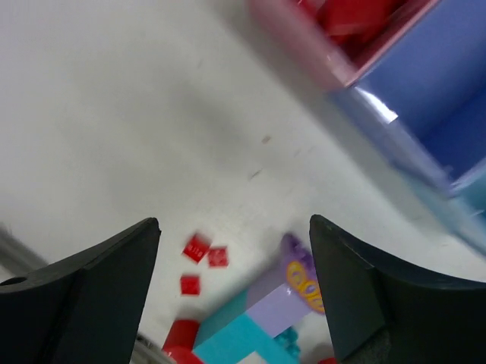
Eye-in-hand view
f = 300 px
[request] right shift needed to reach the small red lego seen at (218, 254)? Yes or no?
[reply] no
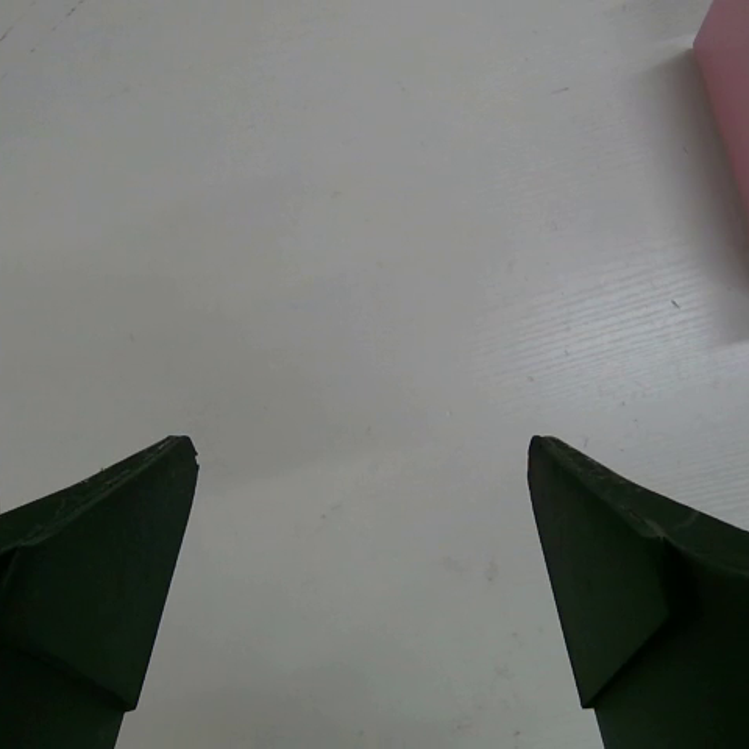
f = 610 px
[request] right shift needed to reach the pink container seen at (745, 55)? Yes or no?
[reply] yes
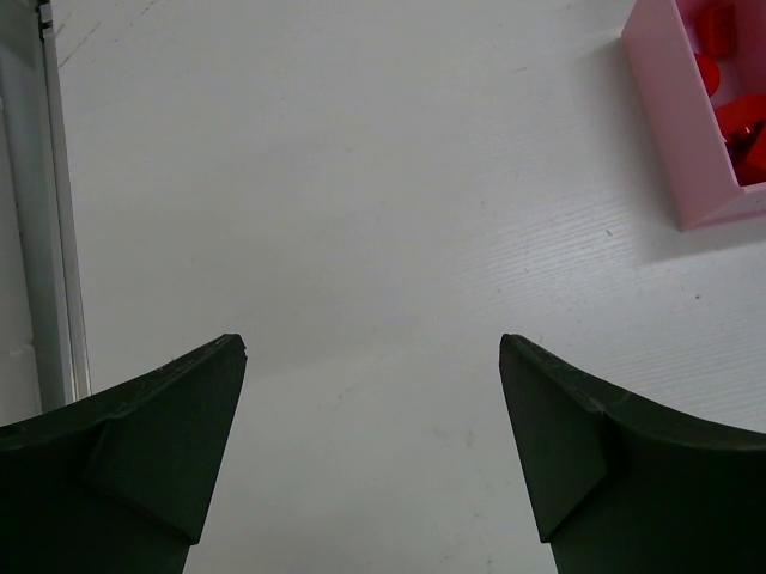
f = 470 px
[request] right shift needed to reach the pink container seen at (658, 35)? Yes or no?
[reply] yes
